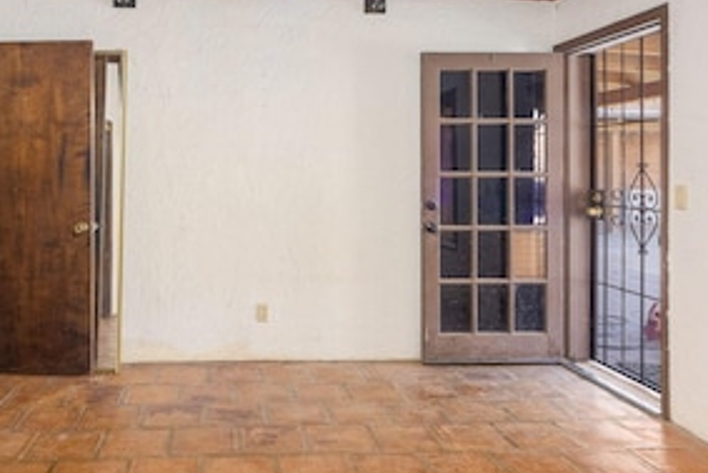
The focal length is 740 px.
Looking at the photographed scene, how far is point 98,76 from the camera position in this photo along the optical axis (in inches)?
180

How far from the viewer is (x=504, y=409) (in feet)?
12.9

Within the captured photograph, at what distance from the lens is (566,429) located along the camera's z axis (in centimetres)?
368

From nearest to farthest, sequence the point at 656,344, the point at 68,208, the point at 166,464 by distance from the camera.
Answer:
1. the point at 166,464
2. the point at 68,208
3. the point at 656,344

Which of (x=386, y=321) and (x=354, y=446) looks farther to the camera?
(x=386, y=321)

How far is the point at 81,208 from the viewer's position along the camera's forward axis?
420 cm

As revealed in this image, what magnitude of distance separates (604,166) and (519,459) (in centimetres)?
226

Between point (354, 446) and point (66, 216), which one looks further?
point (66, 216)

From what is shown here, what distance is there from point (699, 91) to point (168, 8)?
9.90 feet

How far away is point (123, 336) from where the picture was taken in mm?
4608

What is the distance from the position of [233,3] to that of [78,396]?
246cm

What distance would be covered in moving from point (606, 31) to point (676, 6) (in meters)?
0.57

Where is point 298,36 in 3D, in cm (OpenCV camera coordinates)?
(-35, -128, 454)

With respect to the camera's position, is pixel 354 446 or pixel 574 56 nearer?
pixel 354 446

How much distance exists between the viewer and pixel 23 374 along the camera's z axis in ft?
14.1

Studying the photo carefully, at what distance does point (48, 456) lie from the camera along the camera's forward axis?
3.19m

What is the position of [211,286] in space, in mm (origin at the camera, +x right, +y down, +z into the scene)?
(-903, 294, 4653)

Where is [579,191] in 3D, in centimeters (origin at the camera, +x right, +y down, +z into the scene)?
(140, -30, 469)

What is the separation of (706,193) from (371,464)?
76.4 inches

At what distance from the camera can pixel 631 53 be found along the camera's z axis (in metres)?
6.33

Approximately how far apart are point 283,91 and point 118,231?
4.42 feet

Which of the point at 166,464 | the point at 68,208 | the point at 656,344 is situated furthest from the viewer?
the point at 656,344

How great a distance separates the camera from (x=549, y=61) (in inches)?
181
